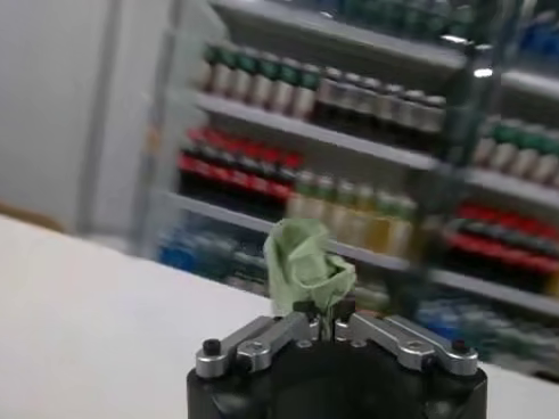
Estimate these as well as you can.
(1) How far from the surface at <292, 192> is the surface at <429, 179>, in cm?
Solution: 48.2
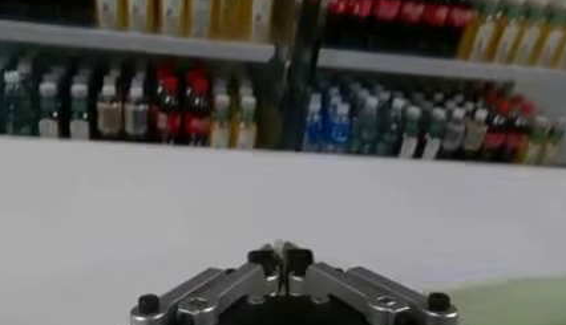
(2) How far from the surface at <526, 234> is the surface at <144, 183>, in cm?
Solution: 32.5
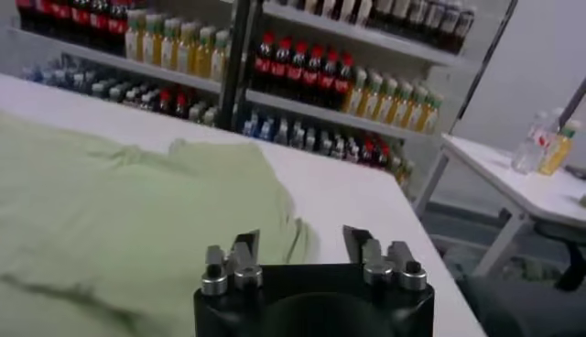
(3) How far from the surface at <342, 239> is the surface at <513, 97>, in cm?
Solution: 205.1
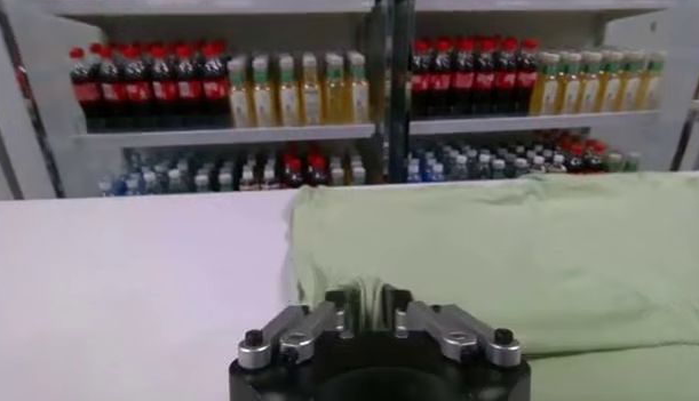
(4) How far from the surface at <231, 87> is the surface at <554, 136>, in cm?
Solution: 119.2
